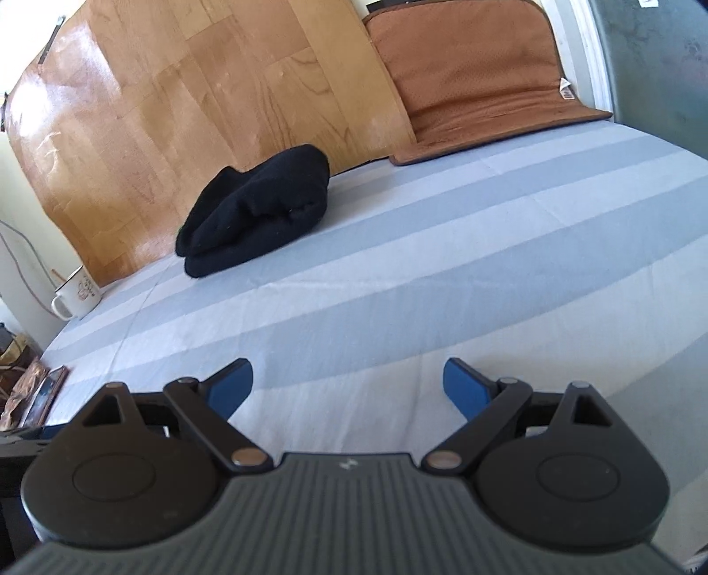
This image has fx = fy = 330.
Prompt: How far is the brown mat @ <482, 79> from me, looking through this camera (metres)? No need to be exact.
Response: That's 0.43 m.

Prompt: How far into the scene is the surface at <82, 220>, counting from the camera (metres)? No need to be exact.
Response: Estimated at 0.54 m.

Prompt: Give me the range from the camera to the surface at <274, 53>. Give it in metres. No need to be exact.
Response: It's about 0.41 m away.

